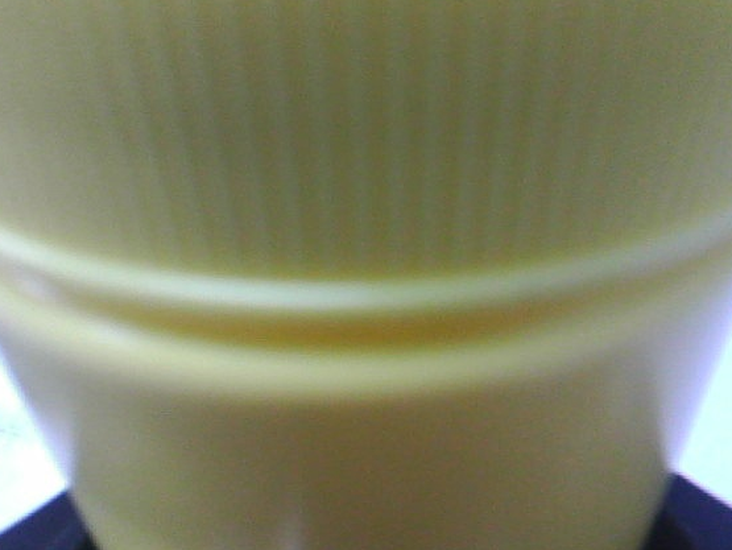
Prompt: How far away from the viewer does point (554,268) sit (centimeters)?
Response: 19.5

Prompt: is point (230,471) behind point (13,132) depth-wise
(yes/no)
Response: no

Prompt: Please report the distance between the lens and point (278,536). Give it in centimeters.
Response: 7.5

Prompt: How far into the scene is point (276,7), counting from the camera (centimeters)?
Response: 12.6

Prompt: Guess how far point (104,257) is from the lens. Give it in centimeters.
Response: 20.1

Prompt: Work out how far point (210,499) is from the camera's viewpoint. Give it in centimeters.
Response: 8.0

Prompt: Please give distance of point (13,132) from point (276,7). Give it in centimeters.
Response: 11.1

